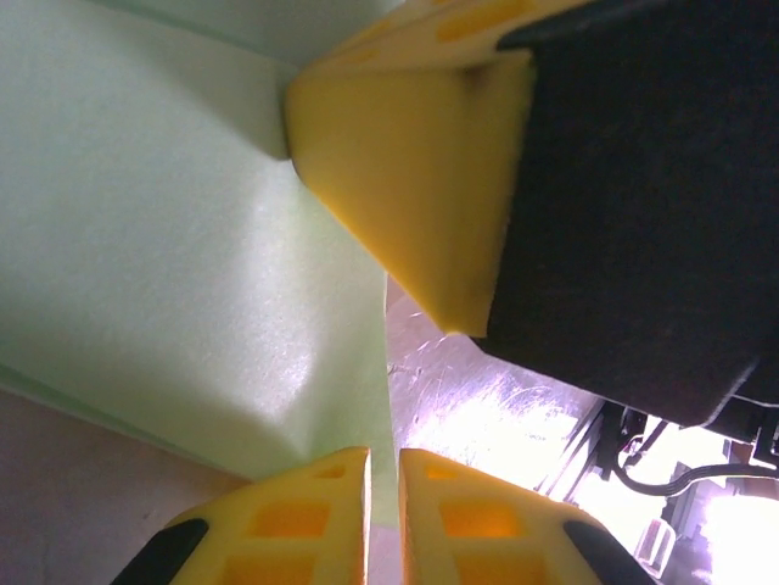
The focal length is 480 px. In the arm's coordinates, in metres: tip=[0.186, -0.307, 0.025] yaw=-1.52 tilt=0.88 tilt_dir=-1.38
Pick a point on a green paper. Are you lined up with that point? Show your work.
Green paper: at (190, 305)
Spot straight below the gripper: (345, 448)
Offset right in the picture ≈ -0.029 m
Offset up in the picture ≈ 0.041 m
Picture right, in the arm's axes = (cos(yaw), sin(yaw)) = (cos(-1.52), sin(-1.52)) = (0.051, -0.999)
Picture up, in the arm's axes = (-sin(yaw), cos(yaw)) = (0.999, 0.051)
Move = offset right × picture right + offset up × picture up = -0.029 × (0.051, -0.999) + 0.041 × (0.999, 0.051) = (0.039, 0.031) m
Target = tip + move = (0.186, -0.307) + (0.039, 0.031) = (0.225, -0.276) m
Length of the move = √(0.039² + 0.031²) = 0.050 m
Lined up (within 0.02 m)? 0.050 ≥ 0.02, so no
